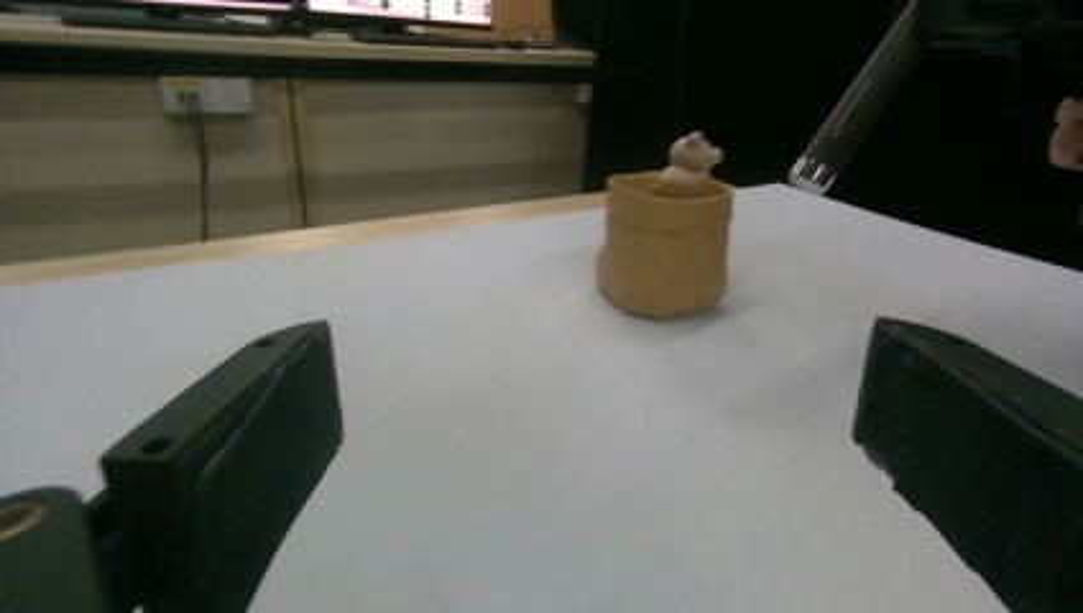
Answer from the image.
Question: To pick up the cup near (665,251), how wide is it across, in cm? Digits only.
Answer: 7.5

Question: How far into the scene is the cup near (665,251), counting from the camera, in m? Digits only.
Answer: 0.322

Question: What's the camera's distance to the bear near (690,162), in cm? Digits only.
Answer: 34.8

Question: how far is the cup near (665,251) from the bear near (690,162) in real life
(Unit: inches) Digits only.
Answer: 2.7

